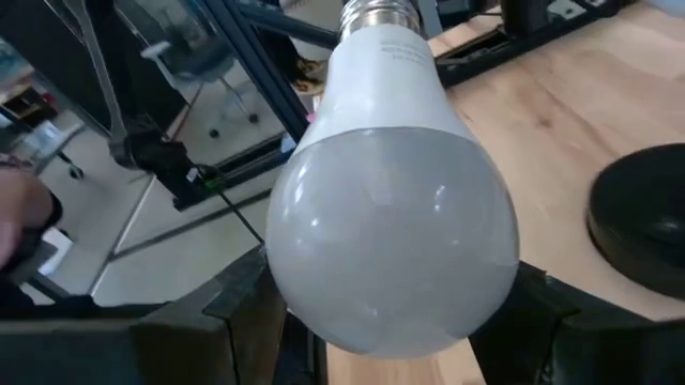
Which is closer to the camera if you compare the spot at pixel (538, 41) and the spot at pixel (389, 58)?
the spot at pixel (389, 58)
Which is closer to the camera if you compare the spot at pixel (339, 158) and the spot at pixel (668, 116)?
the spot at pixel (339, 158)
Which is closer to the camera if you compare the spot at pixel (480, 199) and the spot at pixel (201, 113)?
the spot at pixel (480, 199)
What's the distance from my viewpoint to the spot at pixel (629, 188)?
~263 mm
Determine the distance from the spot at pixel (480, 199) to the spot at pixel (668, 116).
~389 mm
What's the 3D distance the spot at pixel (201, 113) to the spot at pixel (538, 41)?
~2928 mm
